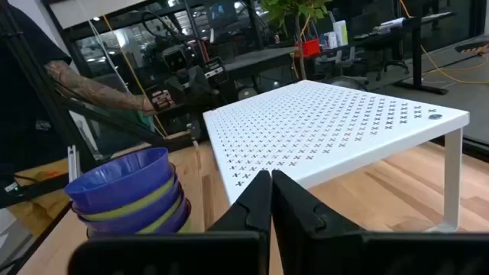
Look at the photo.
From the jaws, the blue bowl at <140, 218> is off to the left as seen in the photo.
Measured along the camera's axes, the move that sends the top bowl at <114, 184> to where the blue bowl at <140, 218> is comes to 2.0 centimetres to the right, 3.9 centimetres down and 1.2 centimetres forward.
